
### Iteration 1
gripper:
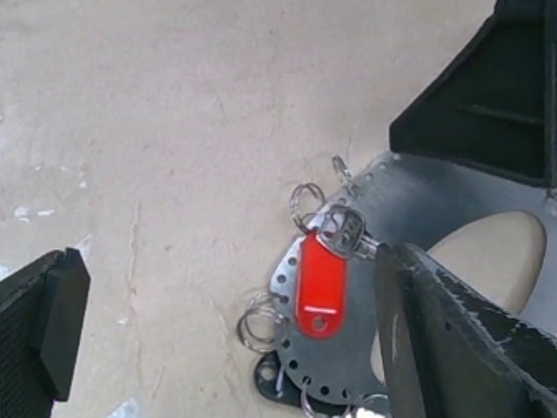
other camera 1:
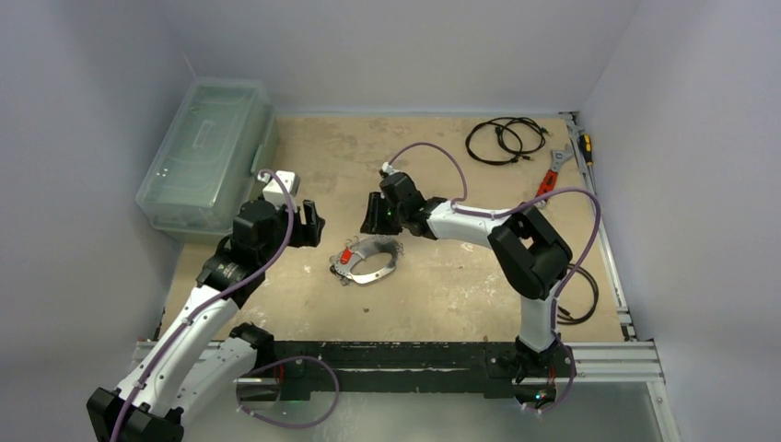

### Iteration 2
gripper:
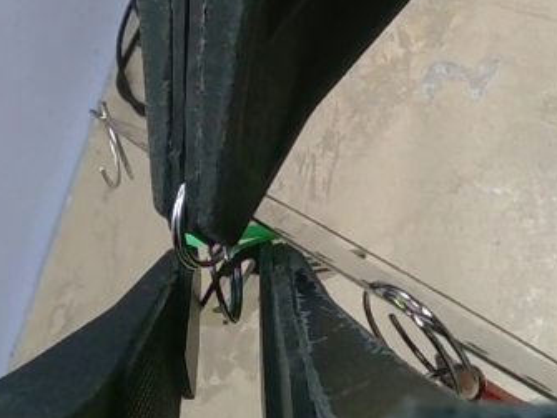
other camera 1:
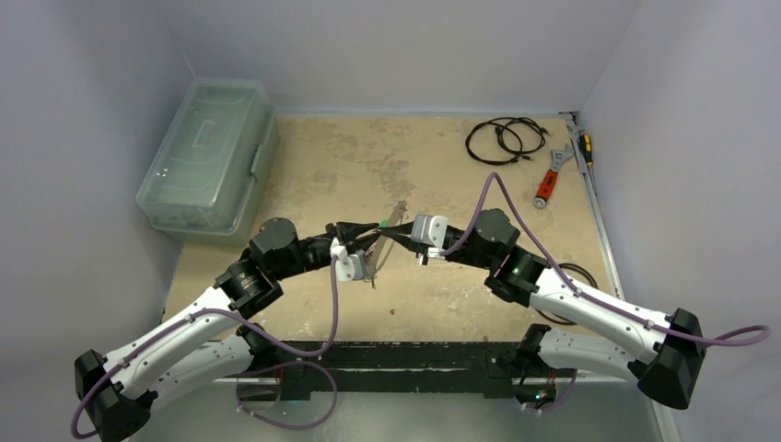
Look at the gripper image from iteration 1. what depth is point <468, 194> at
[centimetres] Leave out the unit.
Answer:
36.3
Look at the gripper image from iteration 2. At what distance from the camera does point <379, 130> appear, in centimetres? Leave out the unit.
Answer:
50.8
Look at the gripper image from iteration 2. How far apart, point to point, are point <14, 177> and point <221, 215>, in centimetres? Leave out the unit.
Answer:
68.2
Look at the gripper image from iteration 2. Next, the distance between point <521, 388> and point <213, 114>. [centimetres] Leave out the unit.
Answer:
32.4
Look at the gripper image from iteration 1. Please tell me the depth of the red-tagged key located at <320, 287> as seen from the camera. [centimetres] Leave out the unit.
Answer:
33.0
